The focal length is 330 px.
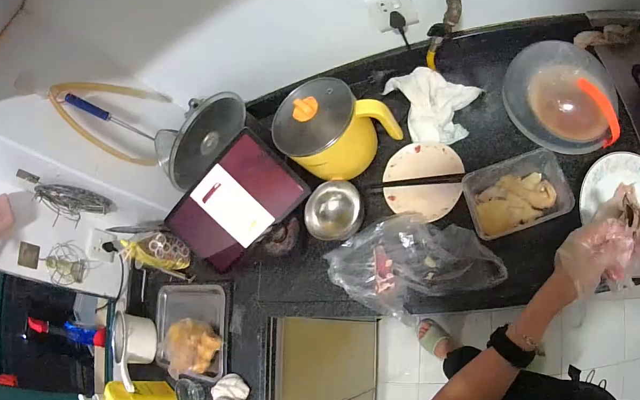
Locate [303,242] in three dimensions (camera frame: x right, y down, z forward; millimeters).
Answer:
(-33, 86, 654)

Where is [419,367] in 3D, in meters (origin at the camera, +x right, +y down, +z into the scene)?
(0.404, 0.669, 1.152)

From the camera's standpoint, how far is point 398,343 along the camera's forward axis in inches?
47.51

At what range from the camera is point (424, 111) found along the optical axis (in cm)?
61.9

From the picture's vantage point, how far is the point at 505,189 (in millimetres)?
472

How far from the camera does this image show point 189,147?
687 mm

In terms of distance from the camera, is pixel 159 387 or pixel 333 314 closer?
pixel 333 314

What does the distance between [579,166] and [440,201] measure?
0.28 meters

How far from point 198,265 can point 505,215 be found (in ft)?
2.29

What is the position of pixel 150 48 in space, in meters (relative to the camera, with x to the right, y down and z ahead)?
(-0.471, -0.431, 0.758)

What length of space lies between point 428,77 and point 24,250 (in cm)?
106.5

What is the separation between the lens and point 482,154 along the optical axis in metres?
0.56

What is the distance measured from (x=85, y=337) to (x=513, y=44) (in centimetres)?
136.3

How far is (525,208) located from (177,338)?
0.74m

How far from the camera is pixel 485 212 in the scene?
48.3cm

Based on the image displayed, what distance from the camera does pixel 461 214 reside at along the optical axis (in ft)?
1.75

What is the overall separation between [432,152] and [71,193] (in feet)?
2.65

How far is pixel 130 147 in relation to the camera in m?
0.66

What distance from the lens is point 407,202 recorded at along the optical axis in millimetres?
589
